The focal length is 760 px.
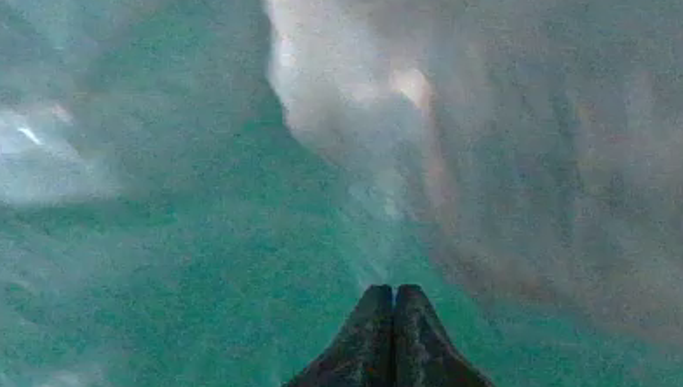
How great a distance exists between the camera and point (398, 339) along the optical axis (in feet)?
0.371

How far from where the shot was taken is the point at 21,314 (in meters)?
0.189

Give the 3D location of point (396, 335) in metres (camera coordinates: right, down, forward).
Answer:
(0.009, 0.022, 0.115)

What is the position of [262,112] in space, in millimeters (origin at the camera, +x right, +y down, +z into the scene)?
(-17, -17, 164)

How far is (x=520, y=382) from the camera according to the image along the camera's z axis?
0.161 metres

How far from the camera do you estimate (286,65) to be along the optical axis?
16.1 centimetres

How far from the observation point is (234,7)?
6.18 inches

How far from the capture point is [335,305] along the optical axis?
0.569 ft

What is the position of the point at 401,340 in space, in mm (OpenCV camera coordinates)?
(9, 22, 112)

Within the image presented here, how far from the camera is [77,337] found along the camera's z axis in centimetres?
18.7

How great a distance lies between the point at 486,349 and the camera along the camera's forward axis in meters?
0.163

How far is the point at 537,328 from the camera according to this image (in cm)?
16.0
